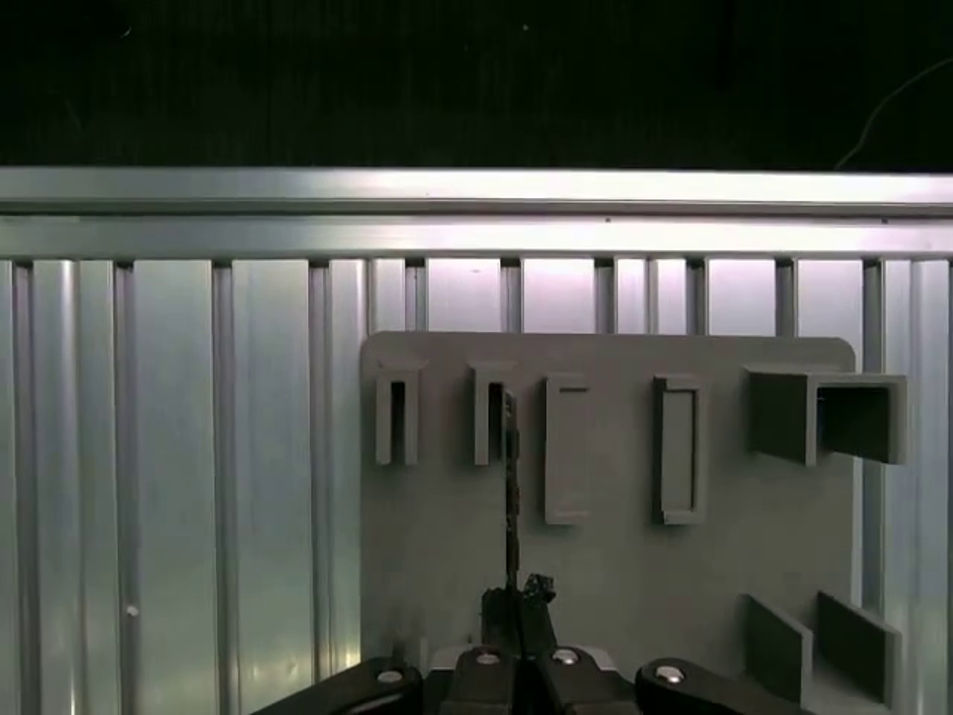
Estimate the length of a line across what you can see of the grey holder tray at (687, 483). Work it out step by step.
Actual size: about 20.6 cm
Edge pixels: (363, 519), (851, 526)
Size in pixels = sqrt((851 - 363)^2 + (526 - 519)^2) = 488 px
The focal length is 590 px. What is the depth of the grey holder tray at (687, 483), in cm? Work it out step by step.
Depth = focal length * actual size / size in pixels = 590 * 20.6 / 488 = 24.9 cm
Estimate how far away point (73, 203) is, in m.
0.234
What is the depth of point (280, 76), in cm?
103.6
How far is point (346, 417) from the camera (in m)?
0.242
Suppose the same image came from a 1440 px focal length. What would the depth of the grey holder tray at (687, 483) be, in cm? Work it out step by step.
Depth = focal length * actual size / size in pixels = 1440 * 20.6 / 488 = 60.8 cm
